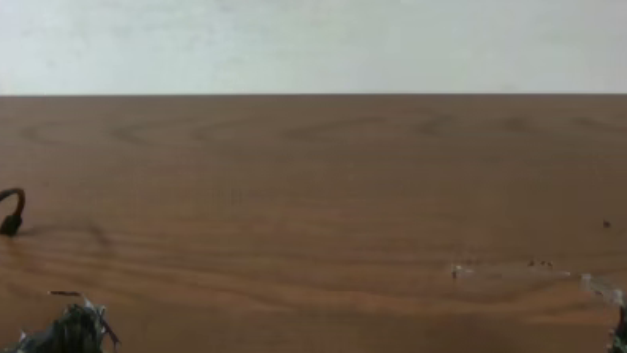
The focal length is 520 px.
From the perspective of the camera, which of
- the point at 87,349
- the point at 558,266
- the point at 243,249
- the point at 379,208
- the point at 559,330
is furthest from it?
the point at 379,208

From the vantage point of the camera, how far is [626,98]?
0.531 meters

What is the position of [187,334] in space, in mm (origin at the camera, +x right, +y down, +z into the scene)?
(-75, 95, 316)

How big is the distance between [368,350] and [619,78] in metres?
0.428

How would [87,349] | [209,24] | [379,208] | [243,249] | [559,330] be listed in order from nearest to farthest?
[87,349] → [559,330] → [243,249] → [379,208] → [209,24]

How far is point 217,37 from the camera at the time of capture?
23.19 inches

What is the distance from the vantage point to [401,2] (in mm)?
529

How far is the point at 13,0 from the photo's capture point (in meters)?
0.615

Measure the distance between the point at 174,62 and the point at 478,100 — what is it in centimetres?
35.4

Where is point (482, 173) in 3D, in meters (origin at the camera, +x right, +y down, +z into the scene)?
(0.145, -0.003, 0.434)

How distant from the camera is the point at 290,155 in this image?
0.490 metres

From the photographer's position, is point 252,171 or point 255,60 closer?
point 252,171

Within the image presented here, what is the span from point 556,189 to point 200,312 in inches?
11.32

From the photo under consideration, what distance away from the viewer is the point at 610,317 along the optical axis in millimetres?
291

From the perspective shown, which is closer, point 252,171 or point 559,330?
point 559,330

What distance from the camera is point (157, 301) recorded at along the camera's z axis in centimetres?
34.2

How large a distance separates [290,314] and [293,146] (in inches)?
8.54

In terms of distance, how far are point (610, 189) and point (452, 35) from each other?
230mm

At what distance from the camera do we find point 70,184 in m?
0.481

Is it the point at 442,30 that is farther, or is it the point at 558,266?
the point at 442,30

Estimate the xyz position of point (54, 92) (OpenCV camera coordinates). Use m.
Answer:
(-0.328, -0.107, 0.670)

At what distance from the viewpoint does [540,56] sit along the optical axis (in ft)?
1.731

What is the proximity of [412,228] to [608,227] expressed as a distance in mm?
142
